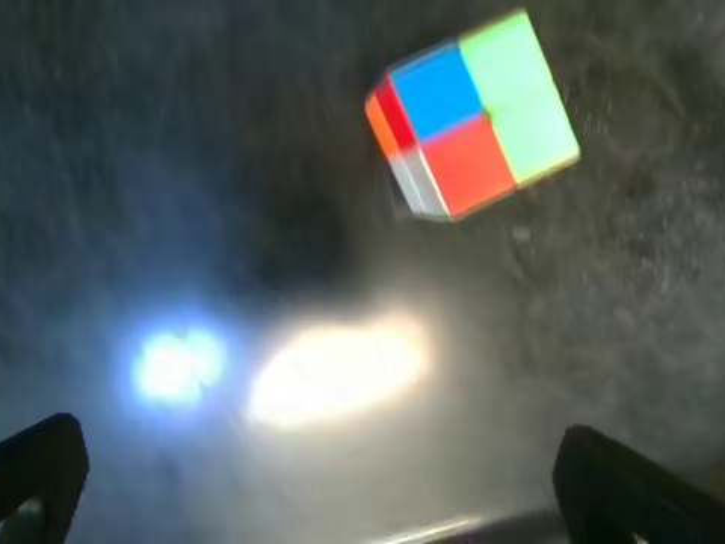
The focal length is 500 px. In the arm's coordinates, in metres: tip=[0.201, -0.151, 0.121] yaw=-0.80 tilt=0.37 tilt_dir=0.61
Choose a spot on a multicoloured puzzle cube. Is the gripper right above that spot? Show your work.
Multicoloured puzzle cube: at (465, 111)
Spot straight below the gripper: (307, 312)
Error right in the image ≈ 0.048 m
Error up in the image ≈ 0.076 m
Image right, in the arm's axes = (cos(yaw), sin(yaw)) = (cos(-0.80), sin(-0.80)) = (0.697, -0.717)
Image up, in the arm's axes = (-sin(yaw), cos(yaw)) = (0.717, 0.697)
Move = error right × image right + error up × image up = 0.048 × (0.697, -0.717) + 0.076 × (0.717, 0.697) = (0.088, 0.019) m
New position = tip + move = (0.201, -0.151) + (0.088, 0.019) = (0.289, -0.132) m
Length of the move = √(0.088² + 0.019²) = 0.090 m
Lined up (within 0.02 m)? 0.090 ≥ 0.02, so no
